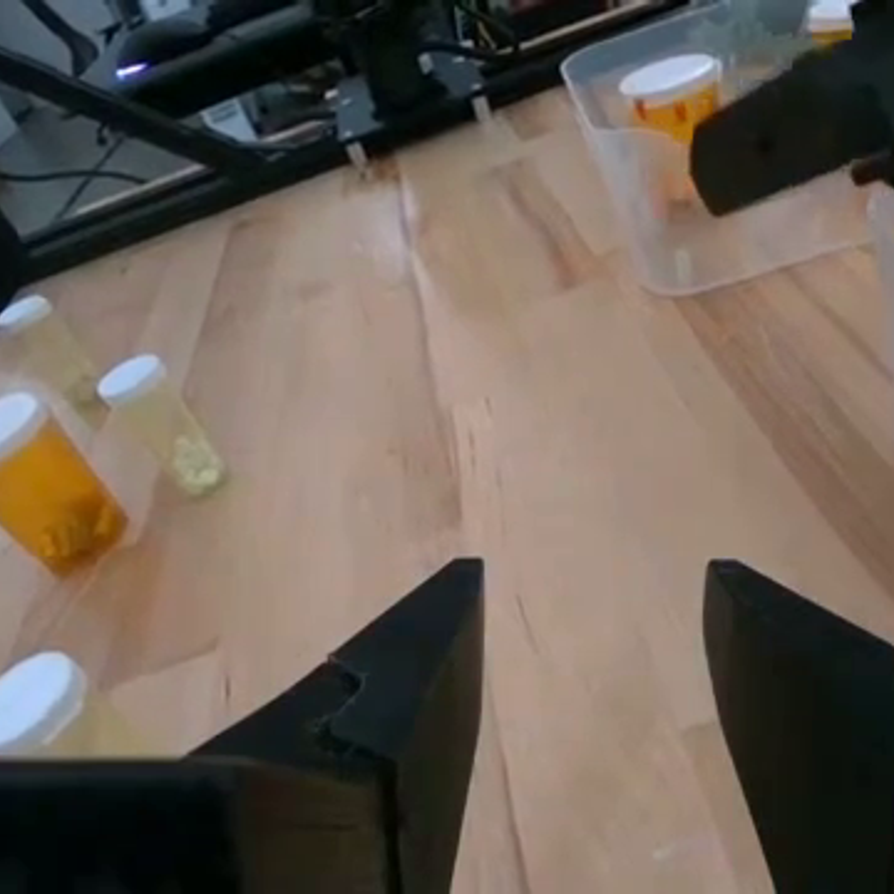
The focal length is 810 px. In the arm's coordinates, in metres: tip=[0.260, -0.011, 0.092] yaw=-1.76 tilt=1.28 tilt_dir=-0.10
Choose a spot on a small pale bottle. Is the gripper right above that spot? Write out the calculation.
Small pale bottle: pixel (140, 393)
Spot straight below the gripper: below the picture
Error right in the picture: about -0.187 m
Error up in the picture: about 0.191 m
Picture right, in the arm's axes = (cos(yaw), sin(yaw)) = (cos(-1.76), sin(-1.76)) = (-0.188, -0.982)
Picture up, in the arm's axes = (-sin(yaw), cos(yaw)) = (0.982, -0.188)
Move = error right * picture right + error up * picture up = -0.187 * (-0.188, -0.982) + 0.191 * (0.982, -0.188) = (0.223, 0.148) m
New position = tip + move = (0.260, -0.011) + (0.223, 0.148) = (0.483, 0.137) m
Length of the move = sqrt(0.223^2 + 0.148^2) = 0.268 m
Lined up (within 0.02 m)? 0.268 >= 0.02, so no
